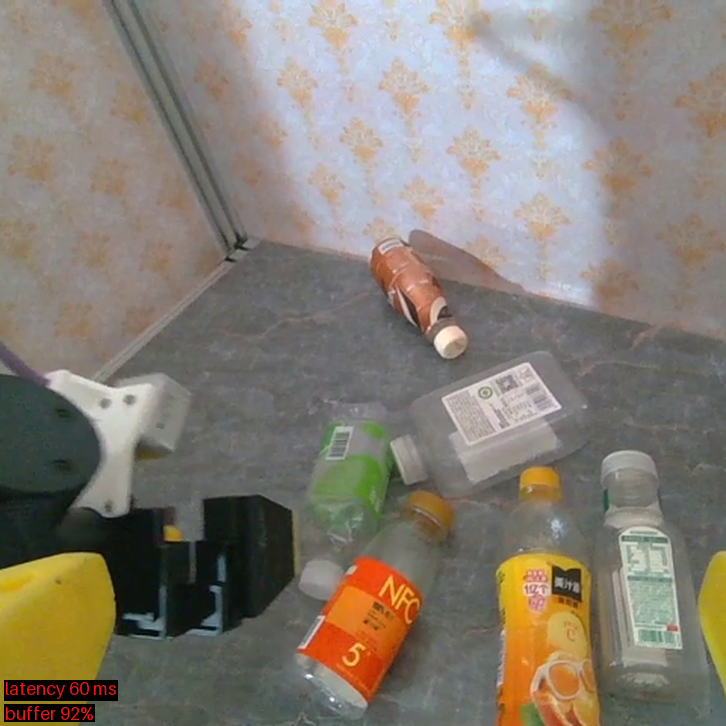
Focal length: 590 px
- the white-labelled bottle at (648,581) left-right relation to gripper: Right
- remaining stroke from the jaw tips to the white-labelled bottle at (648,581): 199mm
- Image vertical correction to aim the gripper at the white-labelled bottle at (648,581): Down
